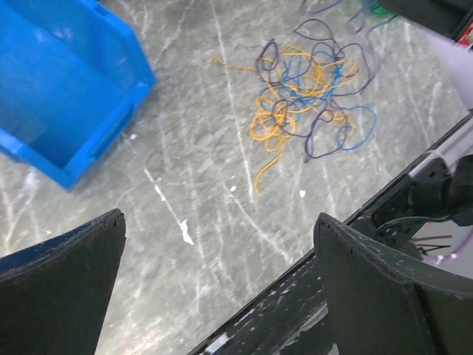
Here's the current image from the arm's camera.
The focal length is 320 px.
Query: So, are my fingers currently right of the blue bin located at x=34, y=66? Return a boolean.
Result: true
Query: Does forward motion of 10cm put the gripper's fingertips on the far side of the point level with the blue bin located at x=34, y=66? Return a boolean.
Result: false
